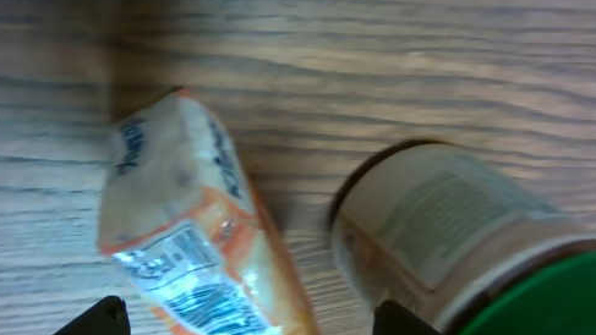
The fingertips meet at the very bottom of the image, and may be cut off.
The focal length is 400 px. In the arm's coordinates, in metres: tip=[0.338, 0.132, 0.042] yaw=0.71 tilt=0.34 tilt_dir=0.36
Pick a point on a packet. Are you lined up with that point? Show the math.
Packet: pixel (203, 261)
Spot straight below the gripper: (254, 318)
Gap right in the picture ≈ -0.010 m
Gap up in the picture ≈ 0.022 m
Picture right, in the arm's axes = (cos(yaw), sin(yaw)) = (cos(0.71), sin(0.71)) = (0.758, 0.652)
Picture up, in the arm's axes = (-sin(yaw), cos(yaw)) = (-0.652, 0.758)
Move = gap right * picture right + gap up * picture up = -0.010 * (0.758, 0.652) + 0.022 * (-0.652, 0.758) = (-0.022, 0.010) m
Goal = tip + move = (0.338, 0.132) + (-0.022, 0.010) = (0.316, 0.142) m
Distance to move = sqrt((-0.022)^2 + 0.010^2) = 0.024 m
Lined up (within 0.02 m)? 0.024 >= 0.02, so no
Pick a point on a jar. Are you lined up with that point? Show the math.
Jar: pixel (466, 248)
Spot straight below the gripper: (254, 318)
Gap right in the picture ≈ 0.056 m
Gap up in the picture ≈ 0.010 m
Picture right, in the arm's axes = (cos(yaw), sin(yaw)) = (cos(0.71), sin(0.71)) = (0.758, 0.652)
Picture up, in the arm's axes = (-sin(yaw), cos(yaw)) = (-0.652, 0.758)
Move = gap right * picture right + gap up * picture up = 0.056 * (0.758, 0.652) + 0.010 * (-0.652, 0.758) = (0.036, 0.044) m
Goal = tip + move = (0.338, 0.132) + (0.036, 0.044) = (0.374, 0.176) m
Distance to move = sqrt(0.036^2 + 0.044^2) = 0.057 m
Lined up (within 0.02 m)? 0.057 >= 0.02, so no
